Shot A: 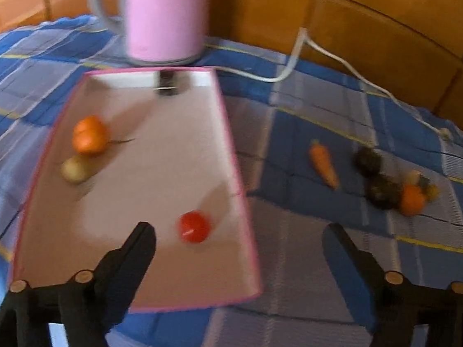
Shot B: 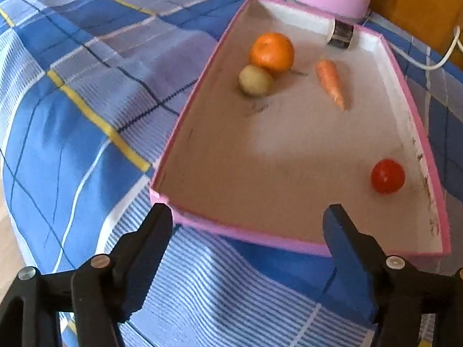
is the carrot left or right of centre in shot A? right
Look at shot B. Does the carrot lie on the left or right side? right
